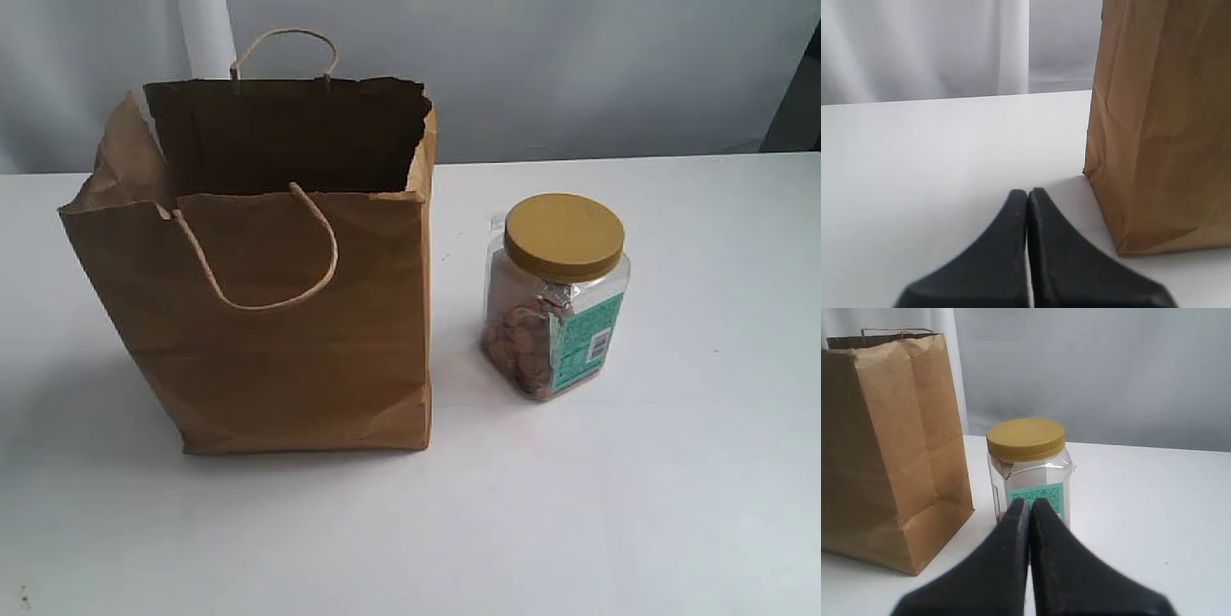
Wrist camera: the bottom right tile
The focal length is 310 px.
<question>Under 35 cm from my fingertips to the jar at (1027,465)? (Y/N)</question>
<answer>Y</answer>
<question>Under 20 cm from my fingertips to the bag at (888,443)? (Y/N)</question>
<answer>N</answer>
